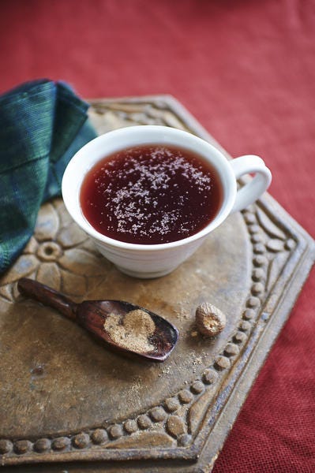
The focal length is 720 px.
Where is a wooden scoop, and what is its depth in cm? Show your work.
Pixel: (112, 322)
Edge pixels: (17, 285), (174, 345)
Apparent size = √((174 − 17)² + (345 − 285)²) = 168 px
True size ≈ 9.1 cm
Depth = focal length × true size ÷ apparent size = 720 × 9.1 ÷ 168 = 39.0 cm
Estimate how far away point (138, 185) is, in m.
0.417
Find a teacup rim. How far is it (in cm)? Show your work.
Pixel: (133, 246)
Edge pixels: (61, 191), (235, 186)
Apparent size = √((235 − 61)² + (191 − 186)²) = 174 px
True size ≈ 9.4 cm
Depth = focal length × true size ÷ apparent size = 720 × 9.4 ÷ 174 = 38.9 cm
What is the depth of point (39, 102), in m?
0.449
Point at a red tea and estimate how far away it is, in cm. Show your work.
Pixel: (151, 195)
Edge pixels: (80, 198), (222, 191)
Apparent size = √((222 − 80)² + (198 − 191)²) = 142 px
True size ≈ 8.1 cm
Depth = focal length × true size ÷ apparent size = 720 × 8.1 ÷ 142 = 41.1 cm
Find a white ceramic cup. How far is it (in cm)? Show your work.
Pixel: (174, 250)
Edge pixels: (68, 209), (270, 179)
Apparent size = √((270 − 68)² + (209 − 179)²) = 204 px
True size ≈ 11.5 cm
Depth = focal length × true size ÷ apparent size = 720 × 11.5 ÷ 204 = 40.6 cm
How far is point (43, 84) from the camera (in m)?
0.450
